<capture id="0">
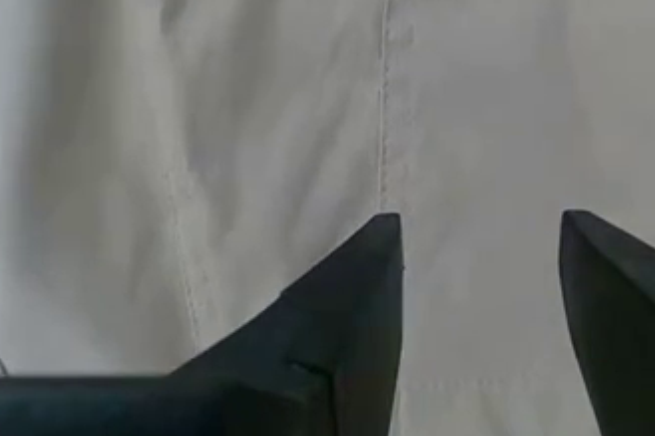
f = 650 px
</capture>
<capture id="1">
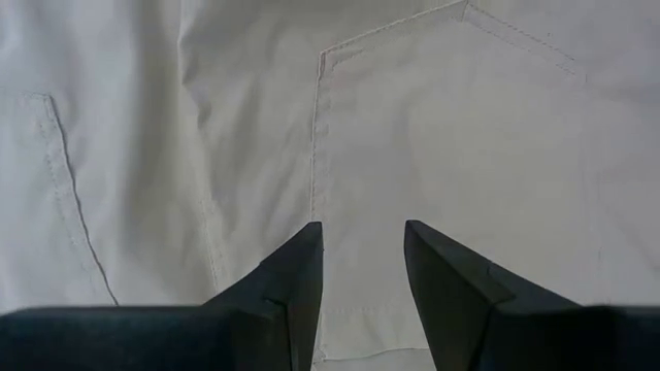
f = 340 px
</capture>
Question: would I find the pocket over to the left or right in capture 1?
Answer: Right.

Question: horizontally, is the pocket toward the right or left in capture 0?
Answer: Right.

